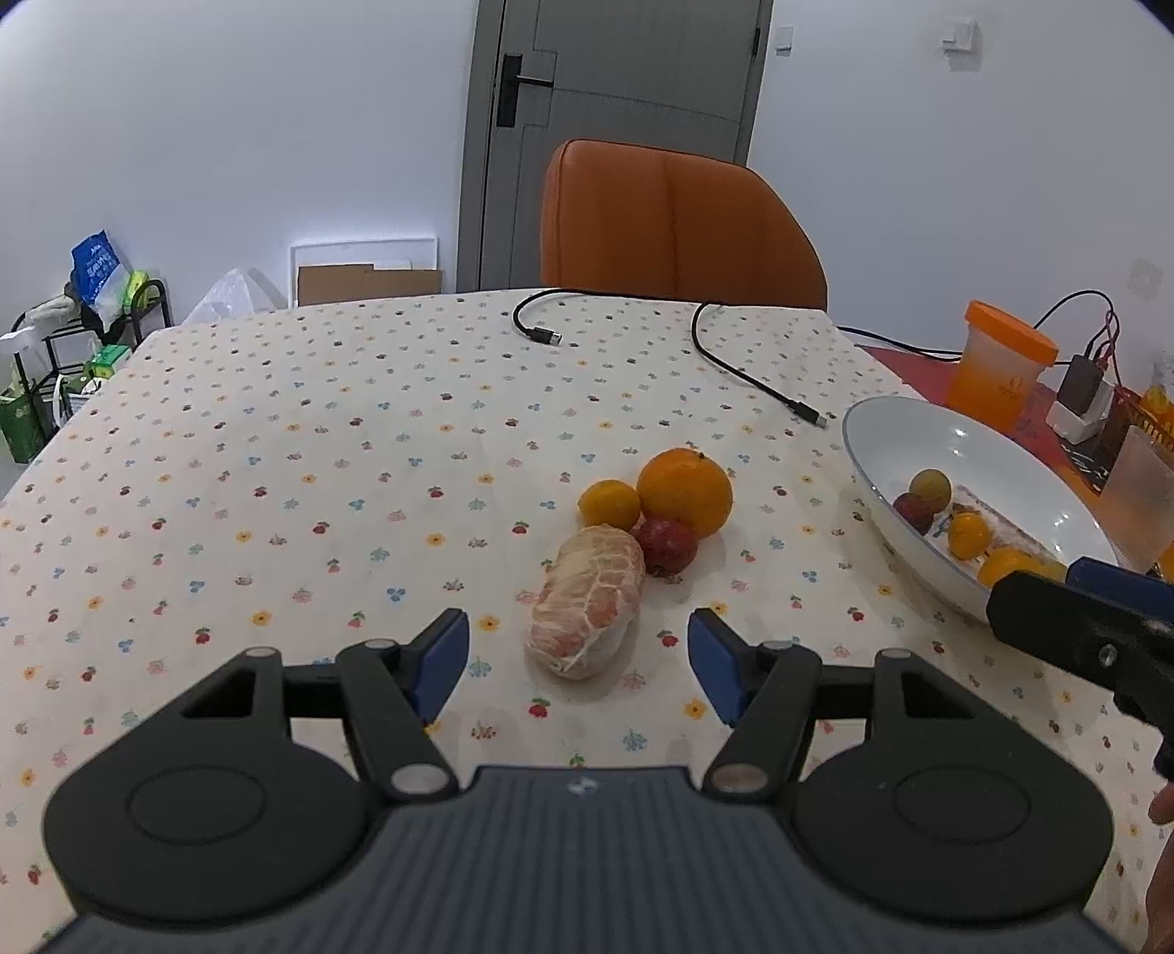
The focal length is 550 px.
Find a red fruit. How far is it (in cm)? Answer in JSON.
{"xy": [666, 545], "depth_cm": 21.2}
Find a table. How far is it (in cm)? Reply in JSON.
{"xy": [294, 456], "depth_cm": 25.8}
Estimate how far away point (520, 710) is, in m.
0.167
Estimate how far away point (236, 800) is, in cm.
4.8
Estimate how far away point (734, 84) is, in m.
1.322
